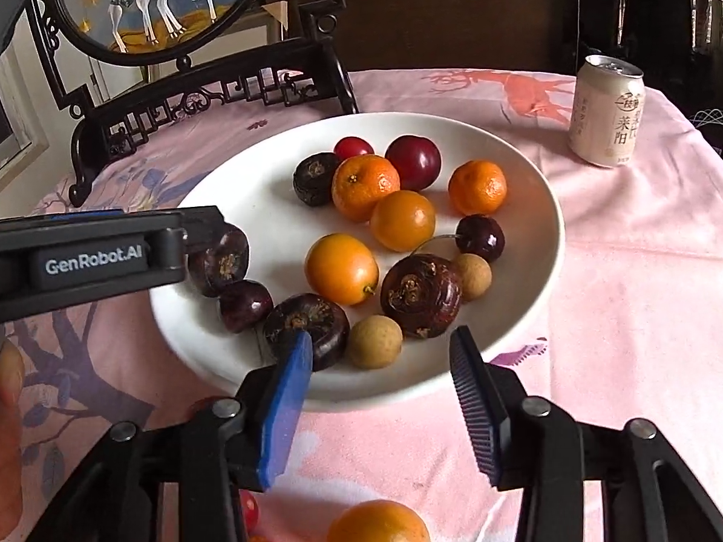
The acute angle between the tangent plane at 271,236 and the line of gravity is 89°.
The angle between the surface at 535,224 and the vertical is 47°.
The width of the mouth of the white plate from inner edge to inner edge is 24.0 centimeters.
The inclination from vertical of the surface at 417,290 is 57°.
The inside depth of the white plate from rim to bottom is 3.0 centimeters.
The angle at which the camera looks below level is 47°.
